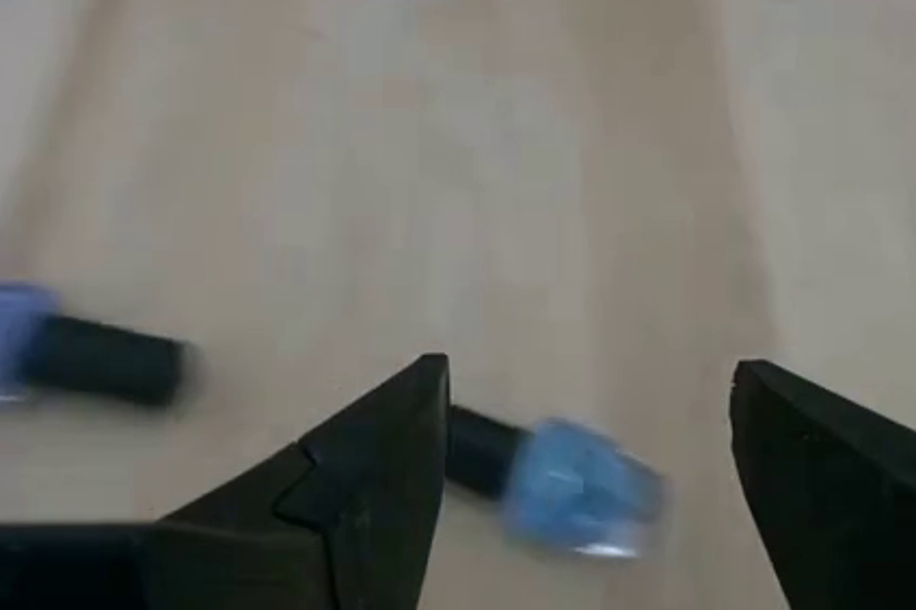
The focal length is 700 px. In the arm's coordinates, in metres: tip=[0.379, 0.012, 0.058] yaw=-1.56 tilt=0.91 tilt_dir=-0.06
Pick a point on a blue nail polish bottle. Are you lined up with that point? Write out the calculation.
Blue nail polish bottle: pixel (580, 494)
Spot straight below the gripper: (553, 453)
Gap right in the image ≈ 0.005 m
Gap up in the image ≈ -0.008 m
Image right, in the arm's axes = (cos(yaw), sin(yaw)) = (cos(-1.56), sin(-1.56)) = (0.011, -1.000)
Image up, in the arm's axes = (-sin(yaw), cos(yaw)) = (1.000, 0.011)
Move = gap right × image right + gap up × image up = 0.005 × (0.011, -1.000) + (-0.008) × (1.000, 0.011) = (-0.008, -0.005) m
Target = tip + move = (0.379, 0.012) + (-0.008, -0.005) = (0.371, 0.007) m
Length of the move = √((-0.008)² + (-0.005)²) = 0.009 m
Lined up (within 0.02 m)? 0.009 < 0.02, so yes
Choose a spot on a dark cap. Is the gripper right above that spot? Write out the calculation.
Dark cap: pixel (93, 357)
Spot straight below the gripper: (553, 453)
Gap right in the image ≈ -0.098 m
Gap up in the image ≈ 0.018 m
Image right, in the arm's axes = (cos(yaw), sin(yaw)) = (cos(-1.56), sin(-1.56)) = (0.011, -1.000)
Image up, in the arm's axes = (-sin(yaw), cos(yaw)) = (1.000, 0.011)
Move = gap right × image right + gap up × image up = -0.098 × (0.011, -1.000) + 0.018 × (1.000, 0.011) = (0.017, 0.098) m
Target = tip + move = (0.379, 0.012) + (0.017, 0.098) = (0.396, 0.110) m
Length of the move = √(0.017² + 0.098²) = 0.099 m
Lined up (within 0.02 m)? 0.099 ≥ 0.02, so no
